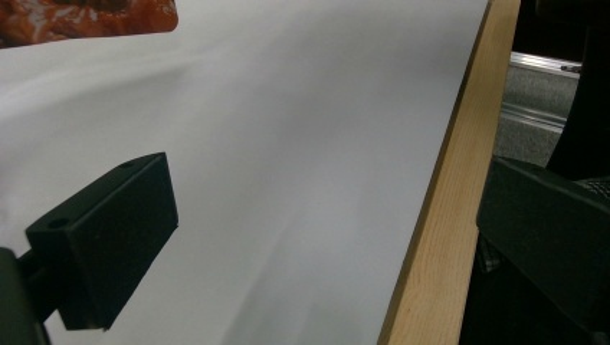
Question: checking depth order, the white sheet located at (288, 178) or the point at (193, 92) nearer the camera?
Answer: The white sheet located at (288, 178).

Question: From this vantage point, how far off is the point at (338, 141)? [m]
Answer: ~0.197 m.

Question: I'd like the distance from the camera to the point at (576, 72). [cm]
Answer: ~114.7 cm.

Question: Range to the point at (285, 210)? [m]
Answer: ~0.165 m.

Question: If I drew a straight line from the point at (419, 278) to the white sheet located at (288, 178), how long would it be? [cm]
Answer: ~8.5 cm.

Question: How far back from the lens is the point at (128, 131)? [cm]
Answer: ~20.4 cm.

